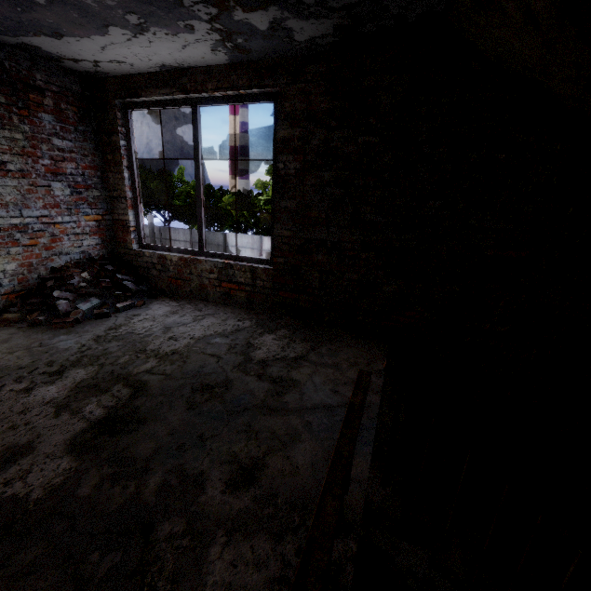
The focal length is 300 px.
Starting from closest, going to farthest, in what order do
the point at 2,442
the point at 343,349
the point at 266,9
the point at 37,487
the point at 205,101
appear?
the point at 37,487 → the point at 2,442 → the point at 266,9 → the point at 343,349 → the point at 205,101

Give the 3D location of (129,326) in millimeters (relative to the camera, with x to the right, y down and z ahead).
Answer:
(-2131, 393, 3825)

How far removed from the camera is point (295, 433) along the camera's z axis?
2.23 metres

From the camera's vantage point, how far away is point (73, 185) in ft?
14.4

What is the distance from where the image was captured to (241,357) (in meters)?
3.22

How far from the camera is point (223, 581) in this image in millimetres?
1359

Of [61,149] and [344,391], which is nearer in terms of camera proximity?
[344,391]

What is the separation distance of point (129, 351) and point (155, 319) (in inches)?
34.4

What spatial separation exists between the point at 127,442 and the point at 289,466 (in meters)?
1.14

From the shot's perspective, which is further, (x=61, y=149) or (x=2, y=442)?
(x=61, y=149)

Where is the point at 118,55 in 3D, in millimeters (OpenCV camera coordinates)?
(-2144, -2911, 3600)

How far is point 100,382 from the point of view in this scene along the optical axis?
106 inches

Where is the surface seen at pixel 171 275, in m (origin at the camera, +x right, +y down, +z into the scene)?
(-2.04, -0.34, 4.91)

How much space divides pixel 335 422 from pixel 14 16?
481 cm

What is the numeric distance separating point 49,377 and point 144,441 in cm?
139

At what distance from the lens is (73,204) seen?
443cm

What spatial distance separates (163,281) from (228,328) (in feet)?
6.10

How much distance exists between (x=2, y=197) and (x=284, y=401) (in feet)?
13.9

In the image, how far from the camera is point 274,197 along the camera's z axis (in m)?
4.06

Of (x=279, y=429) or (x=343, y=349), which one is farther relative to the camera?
(x=343, y=349)

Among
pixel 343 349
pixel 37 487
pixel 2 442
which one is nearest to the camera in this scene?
pixel 37 487

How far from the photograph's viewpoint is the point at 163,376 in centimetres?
283

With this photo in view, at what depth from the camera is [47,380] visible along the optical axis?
2687 mm
